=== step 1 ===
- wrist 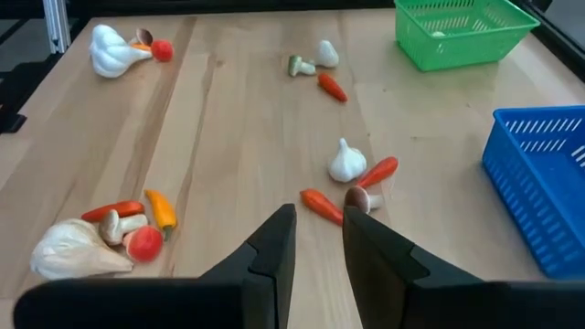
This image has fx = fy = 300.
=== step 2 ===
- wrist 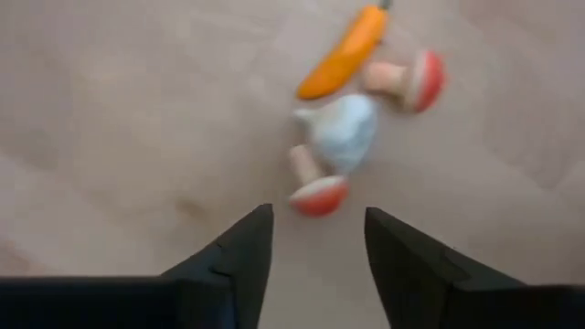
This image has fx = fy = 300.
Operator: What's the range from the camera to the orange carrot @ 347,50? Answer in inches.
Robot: 5 inches.
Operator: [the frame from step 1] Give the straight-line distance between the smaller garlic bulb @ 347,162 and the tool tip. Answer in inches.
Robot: 7 inches.
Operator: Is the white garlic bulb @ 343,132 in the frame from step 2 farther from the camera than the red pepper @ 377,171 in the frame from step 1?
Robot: Nope.
